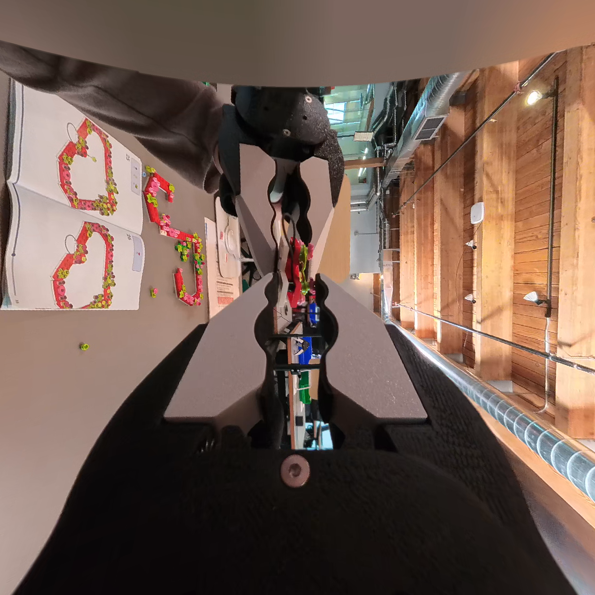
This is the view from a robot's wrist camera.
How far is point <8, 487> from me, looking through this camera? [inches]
It's roughly 9.4 in from the lens.

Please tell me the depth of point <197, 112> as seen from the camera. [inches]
About 8.6 in.

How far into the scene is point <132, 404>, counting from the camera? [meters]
Maybe 0.067 m.

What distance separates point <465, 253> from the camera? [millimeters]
Point <465, 253> sits about 4303 mm away.

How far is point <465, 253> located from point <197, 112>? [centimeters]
About 509.2 cm apart.

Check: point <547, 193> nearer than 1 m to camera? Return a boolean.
false

